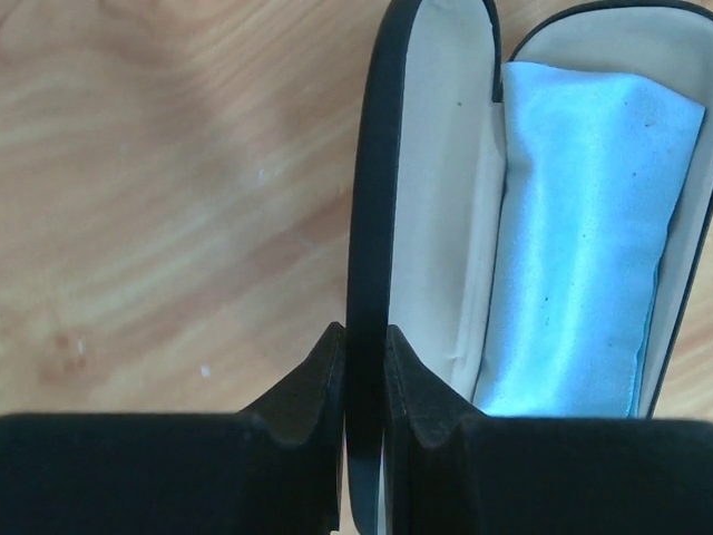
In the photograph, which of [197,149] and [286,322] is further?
[286,322]

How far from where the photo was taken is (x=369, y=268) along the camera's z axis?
11.0 centimetres

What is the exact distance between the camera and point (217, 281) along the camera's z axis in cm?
19.6

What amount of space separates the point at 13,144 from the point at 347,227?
12.3 centimetres

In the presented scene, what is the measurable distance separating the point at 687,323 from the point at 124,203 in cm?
25.3

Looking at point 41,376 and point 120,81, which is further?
point 41,376

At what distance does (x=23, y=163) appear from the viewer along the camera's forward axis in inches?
6.88

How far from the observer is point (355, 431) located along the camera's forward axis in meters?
0.118

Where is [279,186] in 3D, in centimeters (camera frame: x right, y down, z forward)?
(-3.0, -3.1, 18.5)

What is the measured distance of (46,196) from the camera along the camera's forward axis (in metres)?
0.179

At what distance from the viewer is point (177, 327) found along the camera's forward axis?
20.1 centimetres

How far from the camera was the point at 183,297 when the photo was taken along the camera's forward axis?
0.197 m

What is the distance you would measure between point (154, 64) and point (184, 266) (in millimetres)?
74

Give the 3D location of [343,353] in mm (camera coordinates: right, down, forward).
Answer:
(-3, 21, 115)

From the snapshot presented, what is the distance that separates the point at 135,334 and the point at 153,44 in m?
0.112

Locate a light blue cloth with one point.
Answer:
[582,234]

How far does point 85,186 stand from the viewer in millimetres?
179

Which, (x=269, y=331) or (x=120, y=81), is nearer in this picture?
(x=120, y=81)
